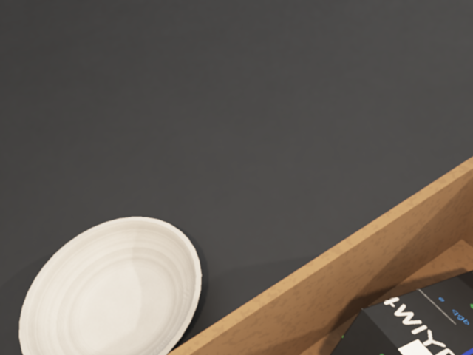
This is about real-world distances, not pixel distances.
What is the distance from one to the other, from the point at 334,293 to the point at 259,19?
0.379 metres

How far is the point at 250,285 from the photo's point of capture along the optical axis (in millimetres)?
251

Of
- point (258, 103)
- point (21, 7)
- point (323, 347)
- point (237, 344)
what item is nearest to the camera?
point (237, 344)

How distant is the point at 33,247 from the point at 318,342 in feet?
0.702

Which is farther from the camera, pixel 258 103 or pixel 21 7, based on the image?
pixel 21 7

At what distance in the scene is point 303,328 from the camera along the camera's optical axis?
197 millimetres

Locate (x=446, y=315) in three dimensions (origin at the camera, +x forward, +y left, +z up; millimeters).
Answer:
(157, -80, -53)

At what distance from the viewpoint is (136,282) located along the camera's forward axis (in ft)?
0.858

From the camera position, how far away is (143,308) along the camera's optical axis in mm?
248

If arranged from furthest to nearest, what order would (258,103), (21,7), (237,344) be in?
(21,7) > (258,103) > (237,344)

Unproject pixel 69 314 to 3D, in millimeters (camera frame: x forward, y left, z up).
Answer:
(252, 103, -84)

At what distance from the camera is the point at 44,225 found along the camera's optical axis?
315 mm

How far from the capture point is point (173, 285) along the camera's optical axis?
25.4cm

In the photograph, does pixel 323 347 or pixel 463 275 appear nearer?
pixel 463 275

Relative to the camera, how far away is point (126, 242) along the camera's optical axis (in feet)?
0.900

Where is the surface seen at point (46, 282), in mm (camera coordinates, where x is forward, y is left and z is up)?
(254, 118, -65)

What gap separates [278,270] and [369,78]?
8.24 inches

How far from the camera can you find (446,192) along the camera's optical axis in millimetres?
189

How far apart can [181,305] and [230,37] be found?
1.073ft

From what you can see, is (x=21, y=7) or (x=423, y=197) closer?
(x=423, y=197)

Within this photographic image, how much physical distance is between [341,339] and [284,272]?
0.334 ft

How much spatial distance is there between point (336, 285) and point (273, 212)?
0.342 ft

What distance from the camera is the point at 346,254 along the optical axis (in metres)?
0.172
